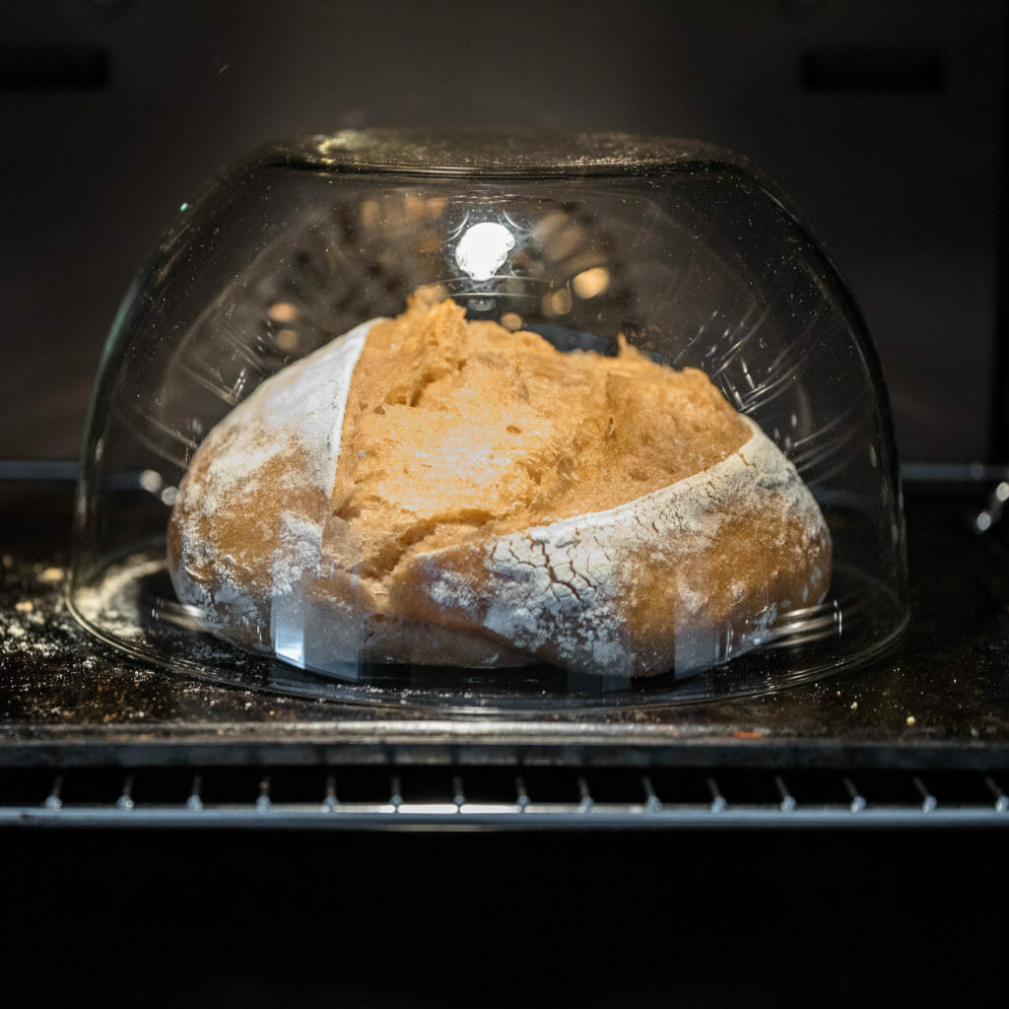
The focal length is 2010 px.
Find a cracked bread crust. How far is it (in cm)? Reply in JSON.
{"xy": [492, 509], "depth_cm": 61.0}
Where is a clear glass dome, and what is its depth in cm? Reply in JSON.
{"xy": [494, 434], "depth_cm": 63.0}
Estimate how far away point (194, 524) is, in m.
0.66
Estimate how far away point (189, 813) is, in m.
0.58
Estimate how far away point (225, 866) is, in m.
0.61
